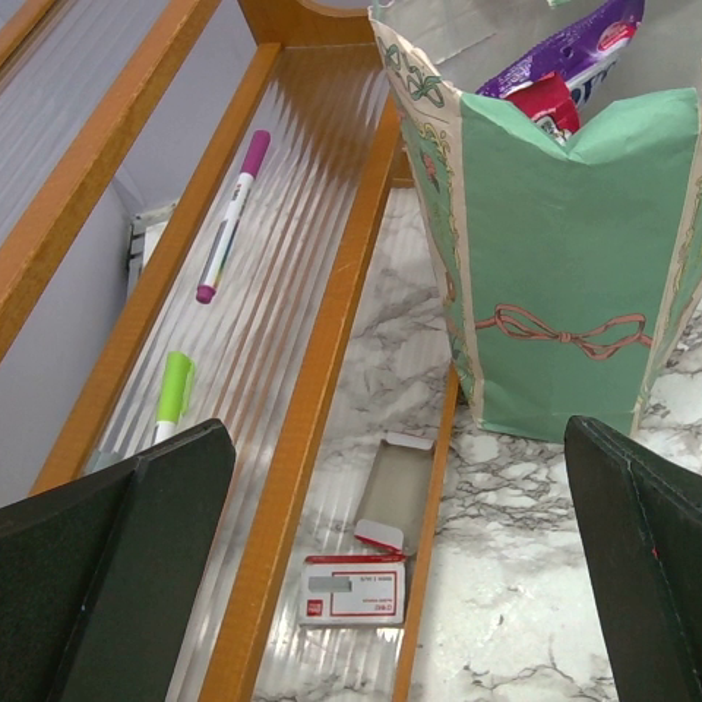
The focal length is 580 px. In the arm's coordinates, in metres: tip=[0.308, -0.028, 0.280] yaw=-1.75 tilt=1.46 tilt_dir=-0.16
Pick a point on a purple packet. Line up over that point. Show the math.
Purple packet: pixel (572, 56)
Where the gripper would land: (486, 609)
Gap right in the picture ~ 0.080 m
Gap up in the picture ~ 0.236 m
Picture right, in the arm's axes = (cos(yaw), sin(yaw)) = (cos(-1.75), sin(-1.75)) = (-0.178, -0.984)
Picture up, in the arm's axes = (-sin(yaw), cos(yaw)) = (0.984, -0.178)
Move = gap right * picture right + gap up * picture up = 0.080 * (-0.178, -0.984) + 0.236 * (0.984, -0.178) = (0.218, -0.121) m
Target = tip + move = (0.308, -0.028) + (0.218, -0.121) = (0.526, -0.149) m
Distance to move = sqrt(0.218**2 + (-0.121)**2) = 0.249 m
Already lined up (within 0.02 m)? 0.249 >= 0.02, so no
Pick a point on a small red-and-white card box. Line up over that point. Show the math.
Small red-and-white card box: pixel (354, 590)
Where the gripper would land: (486, 609)
Gap right in the picture ~ -0.082 m
Gap up in the picture ~ 0.011 m
Picture right, in the arm's axes = (cos(yaw), sin(yaw)) = (cos(-1.75), sin(-1.75)) = (-0.178, -0.984)
Picture up, in the arm's axes = (-sin(yaw), cos(yaw)) = (0.984, -0.178)
Move = gap right * picture right + gap up * picture up = -0.082 * (-0.178, -0.984) + 0.011 * (0.984, -0.178) = (0.025, 0.079) m
Target = tip + move = (0.308, -0.028) + (0.025, 0.079) = (0.333, 0.051) m
Distance to move = sqrt(0.025**2 + 0.079**2) = 0.083 m
Already lined up (within 0.02 m)? 0.083 >= 0.02, so no
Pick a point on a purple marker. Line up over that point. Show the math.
Purple marker: pixel (233, 215)
Where the gripper would land: (486, 609)
Gap right in the picture ~ -0.131 m
Gap up in the picture ~ 0.206 m
Picture right, in the arm's axes = (cos(yaw), sin(yaw)) = (cos(-1.75), sin(-1.75)) = (-0.178, -0.984)
Picture up, in the arm's axes = (-sin(yaw), cos(yaw)) = (0.984, -0.178)
Move = gap right * picture right + gap up * picture up = -0.131 * (-0.178, -0.984) + 0.206 * (0.984, -0.178) = (0.226, 0.092) m
Target = tip + move = (0.308, -0.028) + (0.226, 0.092) = (0.534, 0.064) m
Distance to move = sqrt(0.226**2 + 0.092**2) = 0.244 m
Already lined up (within 0.02 m)? 0.244 >= 0.02, so no
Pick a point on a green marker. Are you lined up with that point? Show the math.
Green marker: pixel (171, 394)
Where the gripper would land: (486, 609)
Gap right in the picture ~ -0.145 m
Gap up in the picture ~ 0.082 m
Picture right, in the arm's axes = (cos(yaw), sin(yaw)) = (cos(-1.75), sin(-1.75)) = (-0.178, -0.984)
Picture up, in the arm's axes = (-sin(yaw), cos(yaw)) = (0.984, -0.178)
Move = gap right * picture right + gap up * picture up = -0.145 * (-0.178, -0.984) + 0.082 * (0.984, -0.178) = (0.106, 0.128) m
Target = tip + move = (0.308, -0.028) + (0.106, 0.128) = (0.414, 0.100) m
Distance to move = sqrt(0.106**2 + 0.128**2) = 0.166 m
Lined up (within 0.02 m)? 0.166 >= 0.02, so no
